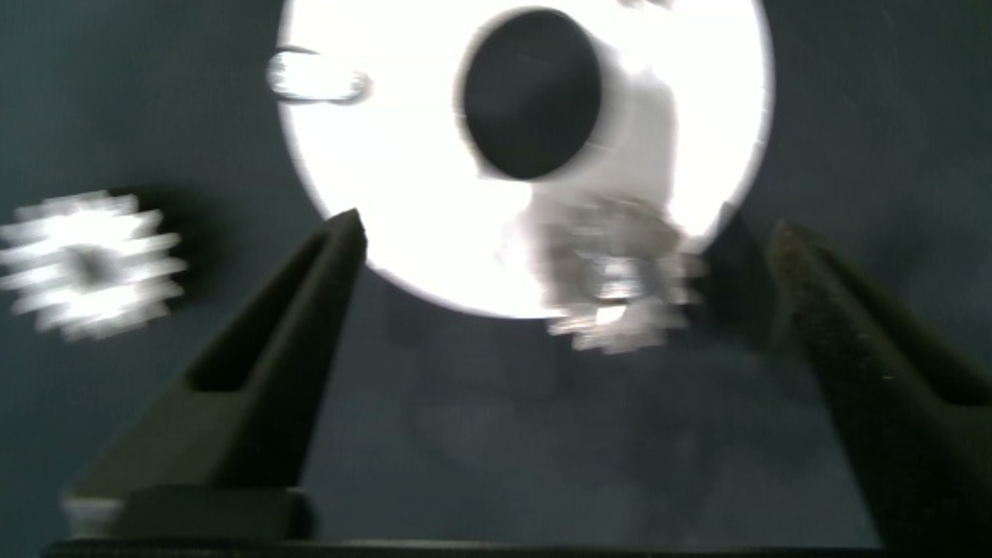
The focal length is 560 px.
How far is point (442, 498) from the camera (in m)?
0.202
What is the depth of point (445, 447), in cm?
19.8
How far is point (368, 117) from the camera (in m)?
0.167
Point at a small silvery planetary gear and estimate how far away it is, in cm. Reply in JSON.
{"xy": [621, 273], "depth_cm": 15.2}
